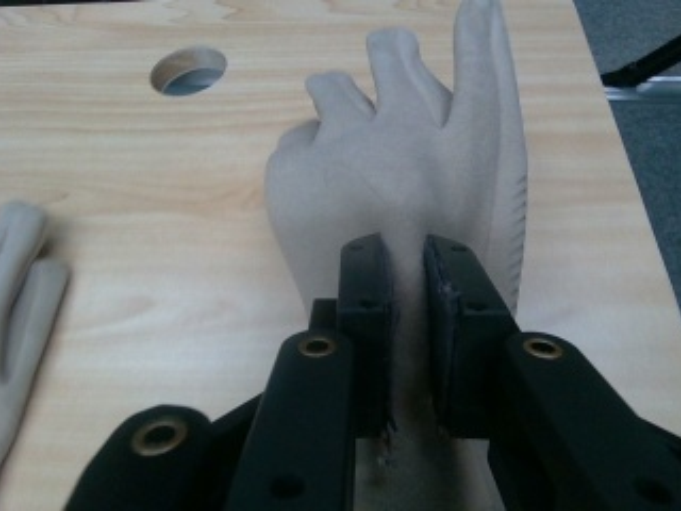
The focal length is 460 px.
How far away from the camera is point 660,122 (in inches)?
40.74

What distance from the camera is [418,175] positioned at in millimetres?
146

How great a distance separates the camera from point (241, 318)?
0.20 meters

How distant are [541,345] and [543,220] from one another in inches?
6.17

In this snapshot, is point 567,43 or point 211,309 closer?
point 211,309

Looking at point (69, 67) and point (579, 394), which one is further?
point (69, 67)

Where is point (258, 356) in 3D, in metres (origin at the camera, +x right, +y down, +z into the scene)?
(-0.033, 0.042, 0.192)

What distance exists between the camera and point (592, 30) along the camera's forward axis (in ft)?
4.01

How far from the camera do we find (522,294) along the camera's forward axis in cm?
19.3

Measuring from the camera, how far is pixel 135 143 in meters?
0.27

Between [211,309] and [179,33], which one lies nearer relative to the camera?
[211,309]

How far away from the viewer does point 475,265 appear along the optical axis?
0.09 m

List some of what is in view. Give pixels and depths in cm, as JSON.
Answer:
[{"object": "soft beige knitted glove", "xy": [407, 182], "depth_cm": 14.3}]

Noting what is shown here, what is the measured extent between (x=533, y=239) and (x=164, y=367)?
0.17 m

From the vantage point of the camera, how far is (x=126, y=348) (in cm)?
20.0

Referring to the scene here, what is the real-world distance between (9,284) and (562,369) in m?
0.22

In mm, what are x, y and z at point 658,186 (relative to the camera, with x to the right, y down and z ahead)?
(671, -146, 945)

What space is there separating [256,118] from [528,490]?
0.25 m
